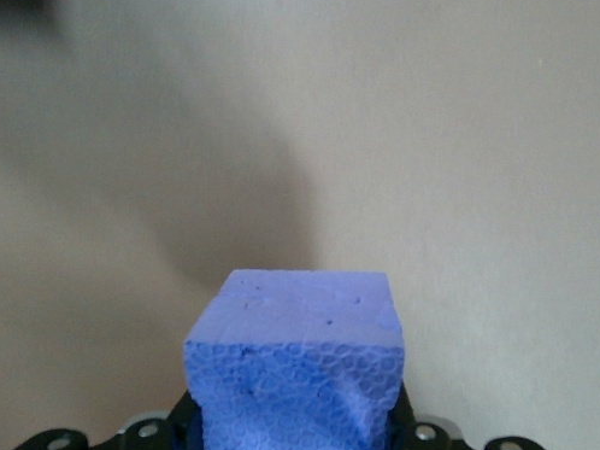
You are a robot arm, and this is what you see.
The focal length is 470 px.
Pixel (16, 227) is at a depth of 26.1 cm.
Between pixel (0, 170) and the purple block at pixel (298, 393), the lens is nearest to the purple block at pixel (298, 393).
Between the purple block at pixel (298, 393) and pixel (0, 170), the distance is 21.7 cm.
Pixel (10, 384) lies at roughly 27.8 cm from the camera.
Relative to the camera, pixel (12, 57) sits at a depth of 24.4 cm.
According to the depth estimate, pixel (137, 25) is 23.9 cm from the camera.
